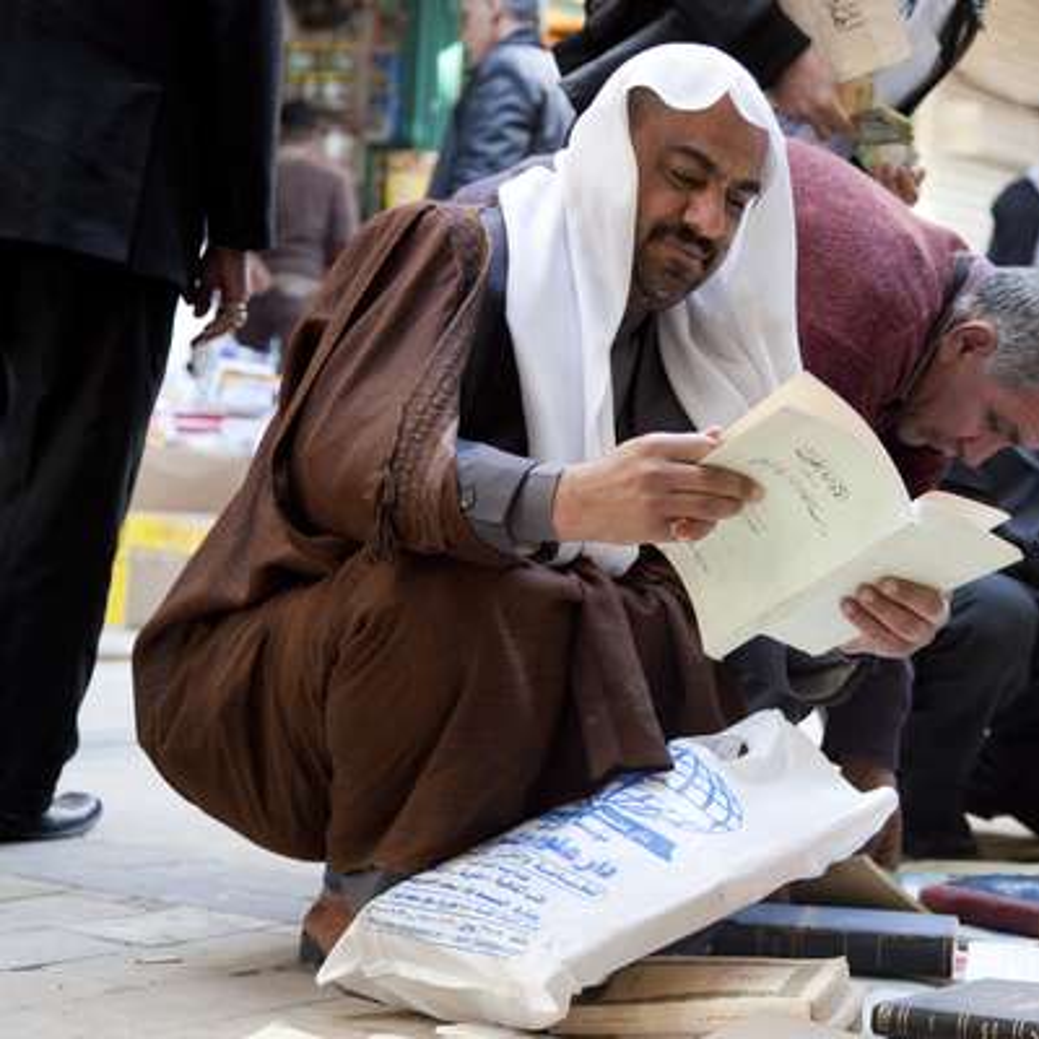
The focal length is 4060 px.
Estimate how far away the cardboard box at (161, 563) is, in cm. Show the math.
Opposite edges: (186, 514), (106, 628)
Actual size: about 37.2 cm
Size in the image = sqrt((186 - 106)^2 + (628 - 514)^2) = 139 px
Depth = focal length * actual size / size in the image = 4060 * 37.2 / 139 = 1086.6 cm
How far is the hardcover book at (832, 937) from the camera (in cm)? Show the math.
Opposite edges: (706, 930), (958, 949)
Actual size: about 29.1 cm
Size in the image = sqrt((958 - 706)^2 + (949 - 930)^2) = 253 px
Depth = focal length * actual size / size in the image = 4060 * 29.1 / 253 = 467.0 cm
